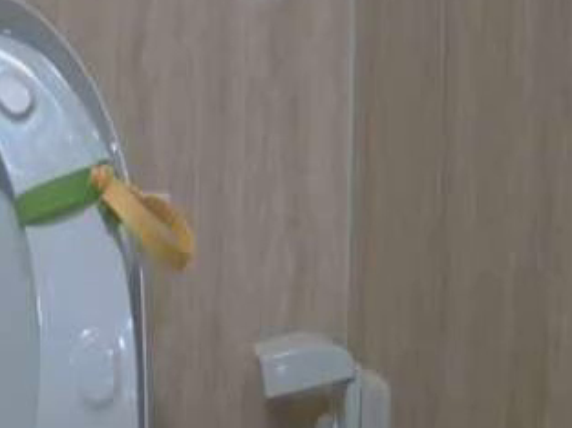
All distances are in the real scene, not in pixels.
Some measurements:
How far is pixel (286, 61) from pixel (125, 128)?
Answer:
About 25.1 centimeters
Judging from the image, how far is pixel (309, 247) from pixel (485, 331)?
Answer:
About 29.9 centimeters
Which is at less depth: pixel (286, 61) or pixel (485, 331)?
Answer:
Pixel (485, 331)
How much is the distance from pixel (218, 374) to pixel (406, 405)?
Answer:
About 25.5 centimeters
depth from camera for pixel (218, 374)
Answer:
About 83.8 centimeters
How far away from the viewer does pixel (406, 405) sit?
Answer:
About 79.7 centimeters
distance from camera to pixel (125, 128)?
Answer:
About 83.9 centimeters
